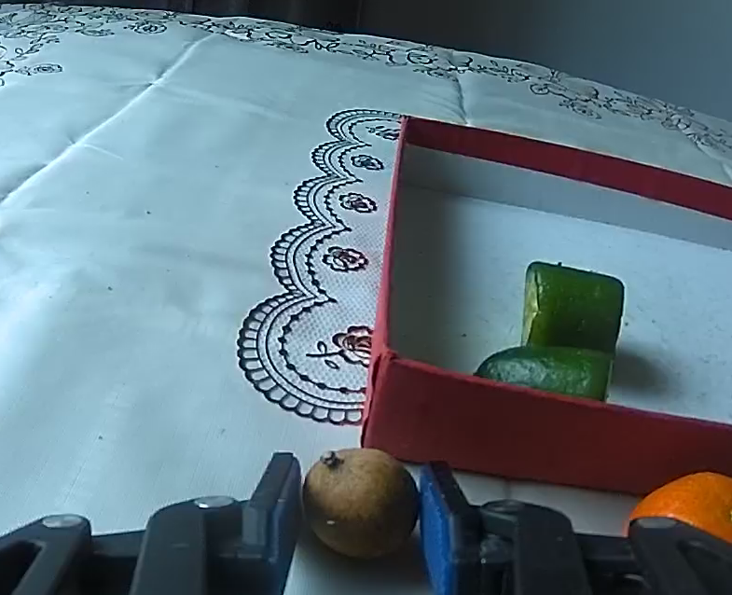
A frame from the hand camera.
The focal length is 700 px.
Of the small brown fruit located at (361, 504) and the red box located at (664, 438), the lower depth value goes to the small brown fruit.
From where the picture was taken, the tablecloth located at (11, 238) is about 244 mm away.
When the surface at (586, 373) and the surface at (440, 256) are compared by distance to the camera, the closer is the surface at (586, 373).
